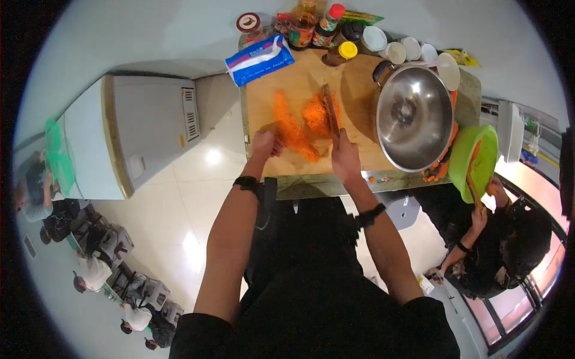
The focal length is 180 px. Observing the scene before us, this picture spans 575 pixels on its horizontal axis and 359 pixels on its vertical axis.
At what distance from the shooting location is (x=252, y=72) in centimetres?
42.2

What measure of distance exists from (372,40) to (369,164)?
0.427m

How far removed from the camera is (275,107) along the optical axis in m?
0.530

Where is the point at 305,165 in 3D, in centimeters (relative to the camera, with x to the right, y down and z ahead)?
(3.8, -3.2, 60.9)

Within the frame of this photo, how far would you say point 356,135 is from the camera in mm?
575

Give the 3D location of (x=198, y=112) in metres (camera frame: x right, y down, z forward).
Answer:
(-0.693, -0.454, 1.159)

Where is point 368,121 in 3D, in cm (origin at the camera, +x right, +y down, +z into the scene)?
(25.2, -17.9, 56.1)

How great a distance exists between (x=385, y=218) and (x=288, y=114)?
1.292ft

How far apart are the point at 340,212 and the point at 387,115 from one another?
0.405 meters

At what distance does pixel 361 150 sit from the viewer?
60.9 cm

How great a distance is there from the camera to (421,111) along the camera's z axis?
51.4 centimetres

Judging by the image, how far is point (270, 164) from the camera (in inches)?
23.59

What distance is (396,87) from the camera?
498 mm

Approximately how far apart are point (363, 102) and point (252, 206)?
0.463 meters

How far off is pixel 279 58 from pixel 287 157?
30.3 centimetres

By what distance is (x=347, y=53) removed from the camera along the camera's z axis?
337mm

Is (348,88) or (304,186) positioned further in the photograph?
(304,186)

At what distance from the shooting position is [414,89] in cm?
48.2

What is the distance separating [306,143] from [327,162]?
4.39 inches
